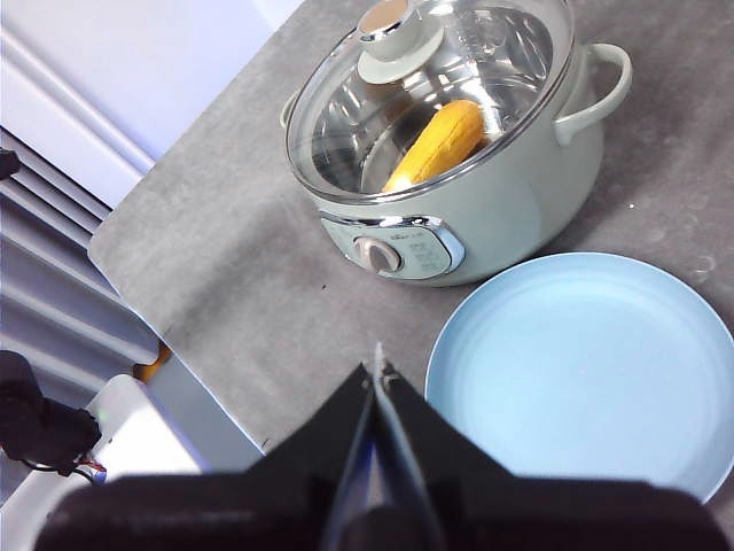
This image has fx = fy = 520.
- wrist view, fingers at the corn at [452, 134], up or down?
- up
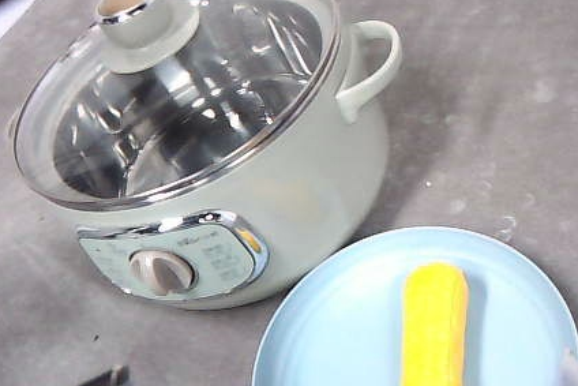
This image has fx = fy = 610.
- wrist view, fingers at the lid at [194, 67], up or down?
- up
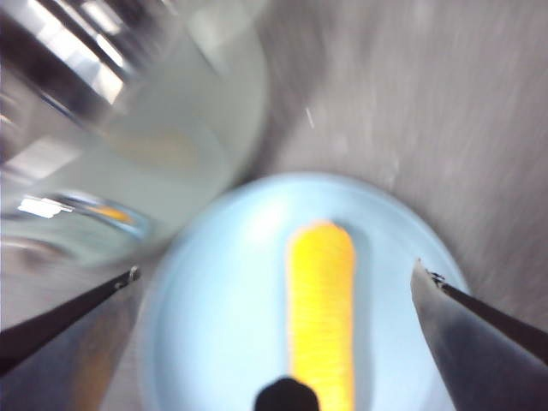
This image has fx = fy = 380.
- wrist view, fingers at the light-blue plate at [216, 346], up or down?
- down
